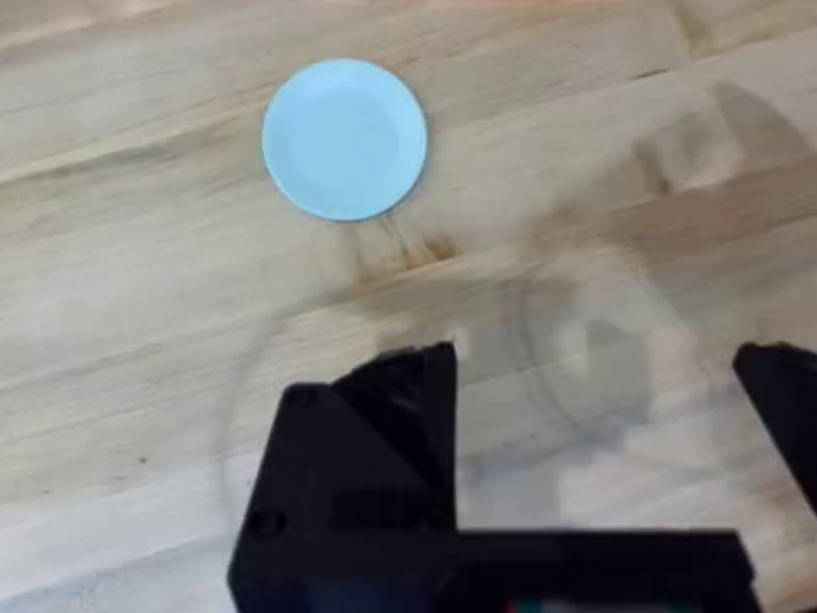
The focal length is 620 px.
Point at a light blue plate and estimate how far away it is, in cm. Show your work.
Pixel: (346, 126)
Edge pixels: (262, 140), (426, 140)
Size in the image = 426 - 262 = 164 px
True size ≈ 11.4 cm
Depth = focal length × true size / size in the image = 620 × 11.4 / 164 = 43.1 cm
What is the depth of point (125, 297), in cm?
43.2
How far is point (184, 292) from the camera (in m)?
0.435
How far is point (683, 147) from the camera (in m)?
0.457
